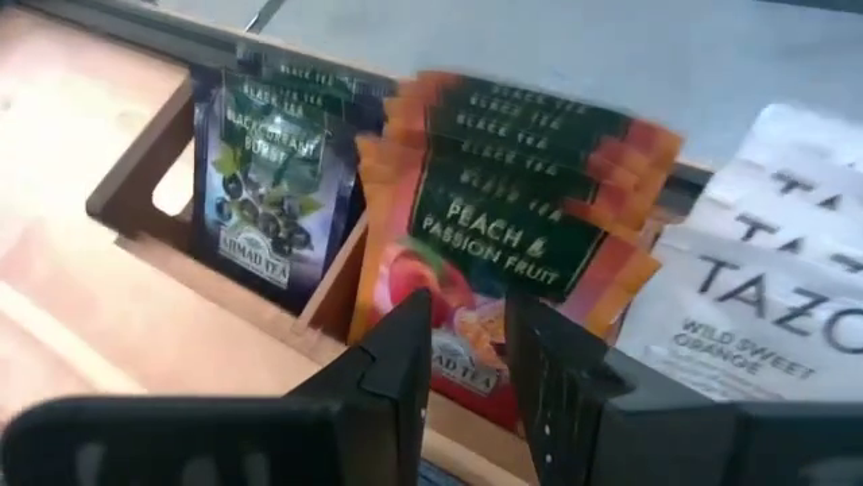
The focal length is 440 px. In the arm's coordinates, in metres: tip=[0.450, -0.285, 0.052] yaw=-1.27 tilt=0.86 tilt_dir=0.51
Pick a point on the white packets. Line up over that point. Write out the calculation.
White packets: at (762, 289)
Where the gripper would land: (476, 322)
Gap right in the picture: about 0.060 m
Gap up in the picture: about -0.001 m
Picture right, in the arm's axes = (cos(yaw), sin(yaw)) = (cos(-1.27), sin(-1.27)) = (0.296, -0.955)
Picture up, in the arm's axes = (-sin(yaw), cos(yaw)) = (0.955, 0.296)
Move = gap right * picture right + gap up * picture up = 0.060 * (0.296, -0.955) + (-0.001) * (0.955, 0.296) = (0.017, -0.058) m
New position = tip + move = (0.450, -0.285) + (0.017, -0.058) = (0.467, -0.343) m
Distance to move = sqrt(0.017^2 + (-0.058)^2) = 0.060 m
Lined up to begin with (within 0.02 m)? 0.060 >= 0.02, so no
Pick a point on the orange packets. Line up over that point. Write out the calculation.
Orange packets: at (519, 243)
Where the gripper would land: (476, 322)
Gap right in the picture: about 0.013 m
Gap up in the picture: about 0.016 m
Picture right, in the arm's axes = (cos(yaw), sin(yaw)) = (cos(-1.27), sin(-1.27)) = (0.296, -0.955)
Picture up, in the arm's axes = (-sin(yaw), cos(yaw)) = (0.955, 0.296)
Move = gap right * picture right + gap up * picture up = 0.013 * (0.296, -0.955) + 0.016 * (0.955, 0.296) = (0.019, -0.008) m
New position = tip + move = (0.450, -0.285) + (0.019, -0.008) = (0.469, -0.293) m
Distance to move = sqrt(0.019^2 + (-0.008)^2) = 0.021 m
Lined up to begin with (within 0.02 m)? 0.021 >= 0.02, so no
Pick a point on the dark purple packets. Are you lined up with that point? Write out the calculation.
Dark purple packets: at (271, 182)
Where the gripper would land: (476, 322)
Gap right in the picture: about -0.069 m
Gap up in the picture: about 0.054 m
Picture right, in the arm's axes = (cos(yaw), sin(yaw)) = (cos(-1.27), sin(-1.27)) = (0.296, -0.955)
Picture up, in the arm's axes = (-sin(yaw), cos(yaw)) = (0.955, 0.296)
Move = gap right * picture right + gap up * picture up = -0.069 * (0.296, -0.955) + 0.054 * (0.955, 0.296) = (0.031, 0.082) m
New position = tip + move = (0.450, -0.285) + (0.031, 0.082) = (0.481, -0.203) m
Distance to move = sqrt(0.031^2 + 0.082^2) = 0.088 m
Lined up (within 0.02 m)? 0.088 >= 0.02, so no
